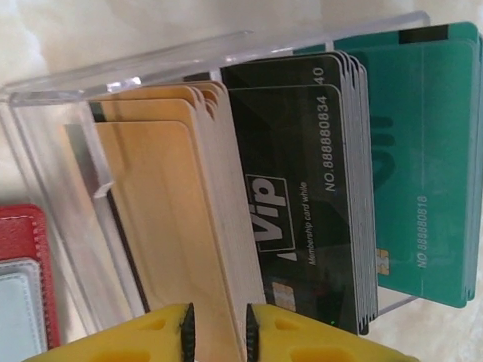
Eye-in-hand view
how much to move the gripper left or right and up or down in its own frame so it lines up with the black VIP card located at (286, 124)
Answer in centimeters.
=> right by 1.8cm, up by 3.7cm
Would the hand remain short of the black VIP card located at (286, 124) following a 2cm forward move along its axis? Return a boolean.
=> true
